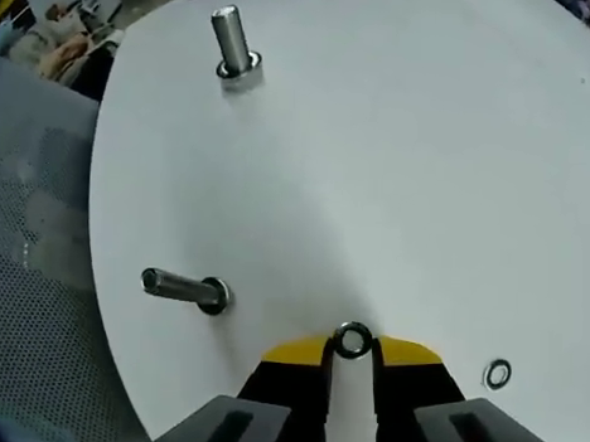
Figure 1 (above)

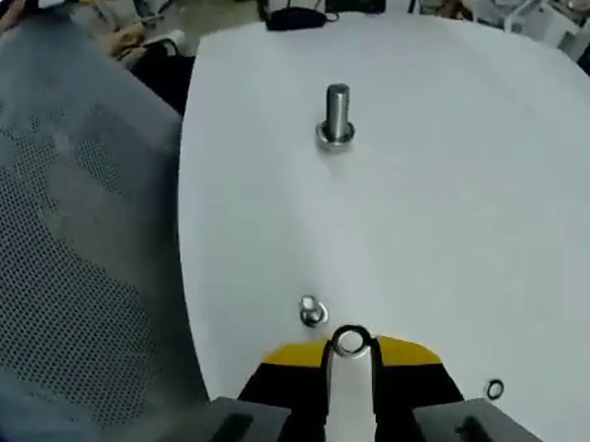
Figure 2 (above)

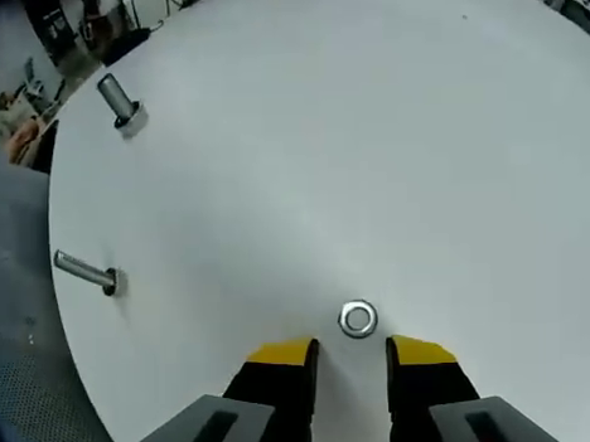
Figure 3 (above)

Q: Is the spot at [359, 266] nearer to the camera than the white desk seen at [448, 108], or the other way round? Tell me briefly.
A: That's the spot at [359, 266].
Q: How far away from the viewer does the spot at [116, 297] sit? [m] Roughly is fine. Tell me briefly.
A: Looks like 0.16 m.
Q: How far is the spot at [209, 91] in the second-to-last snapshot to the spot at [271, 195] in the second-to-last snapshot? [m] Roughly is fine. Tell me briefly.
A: roughly 0.21 m
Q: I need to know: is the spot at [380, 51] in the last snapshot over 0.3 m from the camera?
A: No.
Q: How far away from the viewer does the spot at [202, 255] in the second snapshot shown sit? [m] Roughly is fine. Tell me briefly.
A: That's 0.22 m.
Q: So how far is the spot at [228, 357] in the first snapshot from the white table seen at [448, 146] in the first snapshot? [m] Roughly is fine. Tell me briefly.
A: Somewhere around 0.19 m.
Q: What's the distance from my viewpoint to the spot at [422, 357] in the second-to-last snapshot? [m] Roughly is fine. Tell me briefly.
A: About 0.08 m.
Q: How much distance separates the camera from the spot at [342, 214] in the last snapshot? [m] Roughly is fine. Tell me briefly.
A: It's about 0.15 m away.
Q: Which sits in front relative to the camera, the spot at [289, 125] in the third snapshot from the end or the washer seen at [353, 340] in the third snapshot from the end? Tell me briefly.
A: the washer seen at [353, 340] in the third snapshot from the end
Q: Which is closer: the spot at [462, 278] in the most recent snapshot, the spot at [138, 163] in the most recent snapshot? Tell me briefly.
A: Closer: the spot at [462, 278] in the most recent snapshot
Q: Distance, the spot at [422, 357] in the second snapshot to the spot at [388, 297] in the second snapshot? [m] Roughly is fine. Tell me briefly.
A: roughly 0.12 m
